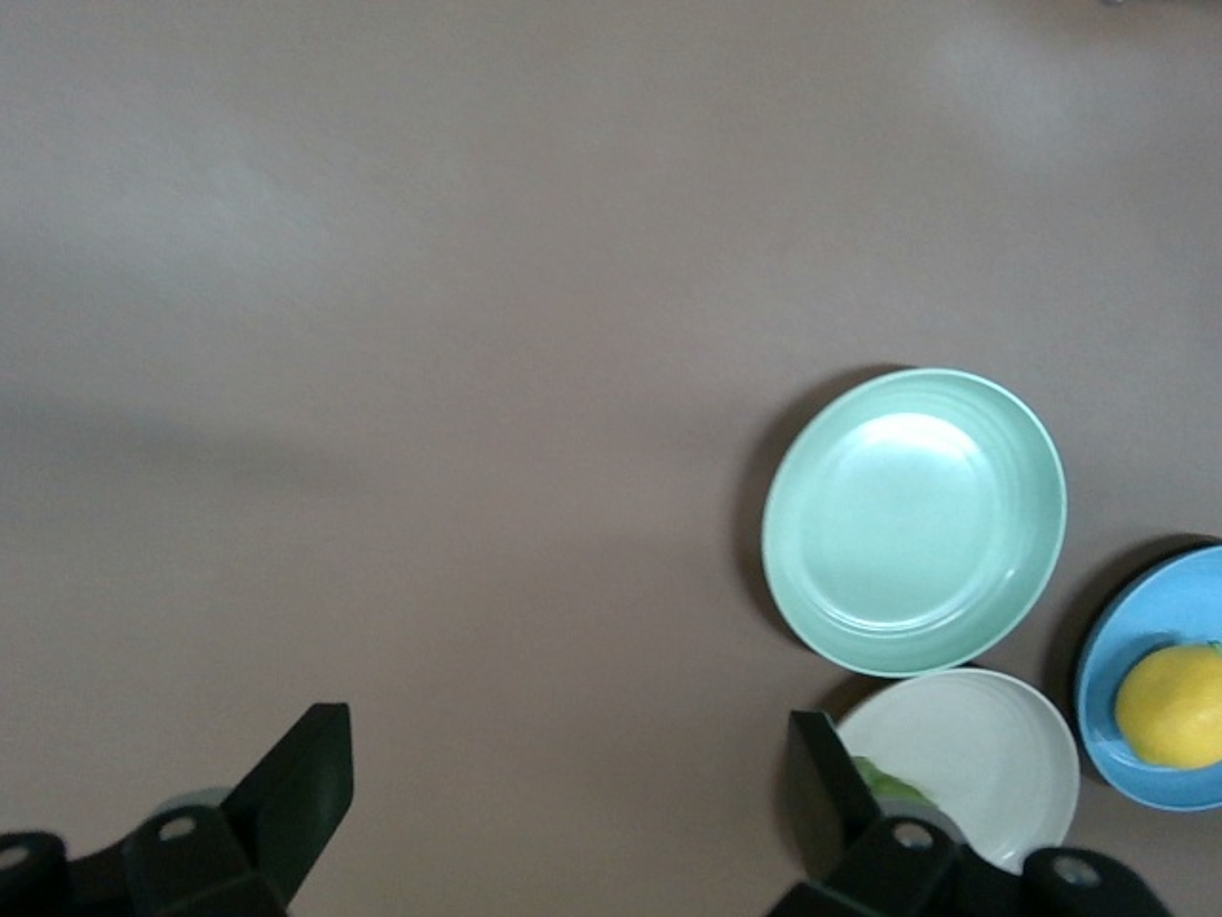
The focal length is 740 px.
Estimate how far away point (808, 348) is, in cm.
45.4
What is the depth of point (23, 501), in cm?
41.7
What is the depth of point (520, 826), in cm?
49.3
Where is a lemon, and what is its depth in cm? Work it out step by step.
Pixel: (1169, 702)
Opposite edges: (1168, 648), (1168, 767)
Size in the image = 767 - 648 = 119 px
Actual size ≈ 7.5 cm
Depth = focal length * actual size / size in the image = 740 * 7.5 / 119 = 46.6 cm
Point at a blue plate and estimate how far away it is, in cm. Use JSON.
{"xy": [1169, 606], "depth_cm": 50.5}
